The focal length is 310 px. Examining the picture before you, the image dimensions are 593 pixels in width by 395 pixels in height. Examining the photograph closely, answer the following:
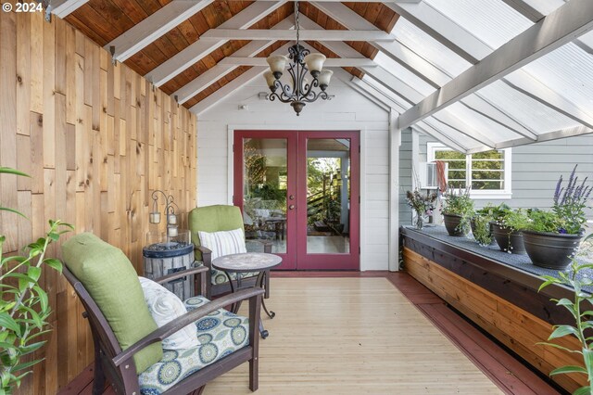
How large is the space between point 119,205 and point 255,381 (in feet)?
5.89

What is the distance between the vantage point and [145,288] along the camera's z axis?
5.78 feet

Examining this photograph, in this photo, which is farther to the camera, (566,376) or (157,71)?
(157,71)

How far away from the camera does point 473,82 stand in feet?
8.49

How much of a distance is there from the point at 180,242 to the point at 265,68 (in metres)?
2.94

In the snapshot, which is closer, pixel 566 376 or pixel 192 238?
pixel 566 376

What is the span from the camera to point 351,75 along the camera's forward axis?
468 centimetres

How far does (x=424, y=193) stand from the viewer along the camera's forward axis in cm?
491

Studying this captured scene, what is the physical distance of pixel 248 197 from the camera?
16.0ft

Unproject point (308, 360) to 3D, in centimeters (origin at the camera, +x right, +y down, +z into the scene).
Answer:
(9, 125, 240)

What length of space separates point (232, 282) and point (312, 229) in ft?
6.77

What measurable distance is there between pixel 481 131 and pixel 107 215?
436cm

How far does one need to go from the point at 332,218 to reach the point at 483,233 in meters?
2.15

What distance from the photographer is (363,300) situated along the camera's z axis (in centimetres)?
361

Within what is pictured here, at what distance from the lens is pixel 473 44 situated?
2414 mm

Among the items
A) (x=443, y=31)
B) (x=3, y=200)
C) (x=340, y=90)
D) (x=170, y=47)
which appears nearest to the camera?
(x=3, y=200)

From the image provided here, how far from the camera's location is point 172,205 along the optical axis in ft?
12.6

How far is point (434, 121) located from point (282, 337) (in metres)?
3.58

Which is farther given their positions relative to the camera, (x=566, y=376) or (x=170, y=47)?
(x=170, y=47)

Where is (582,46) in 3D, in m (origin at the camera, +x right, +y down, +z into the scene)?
(1.80, -0.95, 1.97)

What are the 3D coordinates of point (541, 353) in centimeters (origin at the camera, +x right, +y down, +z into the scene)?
(174, 111, 221)

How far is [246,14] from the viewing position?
3215mm

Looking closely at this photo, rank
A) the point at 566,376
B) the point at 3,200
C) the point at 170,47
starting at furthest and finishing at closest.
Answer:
the point at 170,47, the point at 566,376, the point at 3,200
